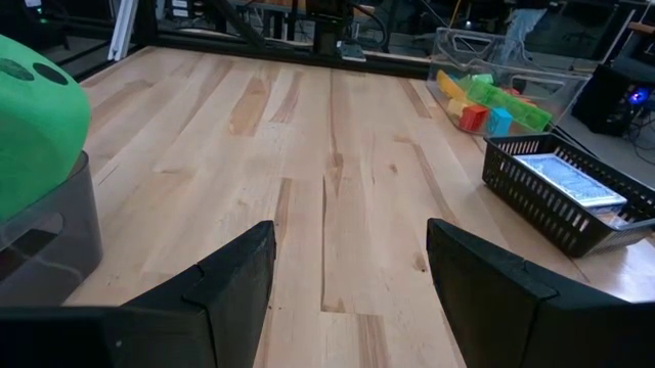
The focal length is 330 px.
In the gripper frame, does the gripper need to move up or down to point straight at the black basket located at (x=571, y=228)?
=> down
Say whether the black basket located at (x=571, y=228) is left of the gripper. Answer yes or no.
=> no
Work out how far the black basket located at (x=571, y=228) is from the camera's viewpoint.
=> about 30.1 centimeters
